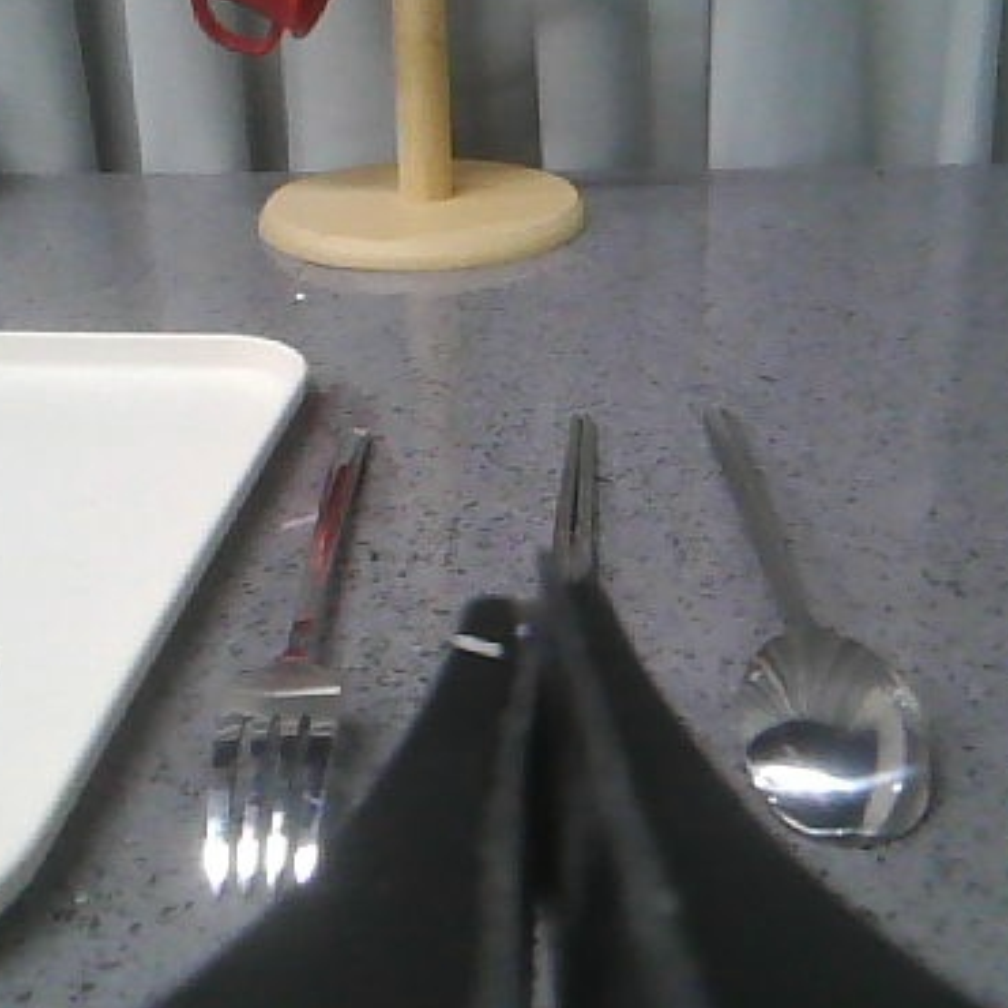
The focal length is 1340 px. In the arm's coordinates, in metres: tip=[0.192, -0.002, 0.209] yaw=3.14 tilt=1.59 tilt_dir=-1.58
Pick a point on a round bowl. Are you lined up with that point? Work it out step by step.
Round bowl: at (810, 663)
Where the gripper would land if lowered vertically: below the image
Offset right in the image ~ 0.052 m
Offset up in the image ~ 0.145 m
Image right, in the arm's axes = (cos(yaw), sin(yaw)) = (cos(3.14), sin(3.14)) = (-1.000, 0.002)
Image up, in the arm's axes = (-sin(yaw), cos(yaw)) = (-0.002, -1.000)
Move = offset right * image right + offset up * image up = 0.052 * (-1.000, 0.002) + 0.145 * (-0.002, -1.000) = (-0.052, -0.145) m
Target = tip + move = (0.192, -0.002) + (-0.052, -0.145) = (0.140, -0.147) m
Length of the move = sqrt((-0.052)**2 + (-0.145)**2) = 0.154 m
Lined up (within 0.02 m)? 0.154 >= 0.02, so no
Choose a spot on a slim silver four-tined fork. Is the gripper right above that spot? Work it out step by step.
Slim silver four-tined fork: at (295, 668)
Where the gripper would land if lowered vertically: below the image
Offset right in the image ~ -0.058 m
Offset up in the image ~ 0.152 m
Image right, in the arm's axes = (cos(yaw), sin(yaw)) = (cos(3.14), sin(3.14)) = (-1.000, 0.002)
Image up, in the arm's axes = (-sin(yaw), cos(yaw)) = (-0.002, -1.000)
Move = offset right * image right + offset up * image up = -0.058 * (-1.000, 0.002) + 0.152 * (-0.002, -1.000) = (0.058, -0.152) m
Target = tip + move = (0.192, -0.002) + (0.058, -0.152) = (0.250, -0.154) m
Length of the move = sqrt(0.058**2 + (-0.152)**2) = 0.163 m
Lined up (within 0.02 m)? 0.163 >= 0.02, so no
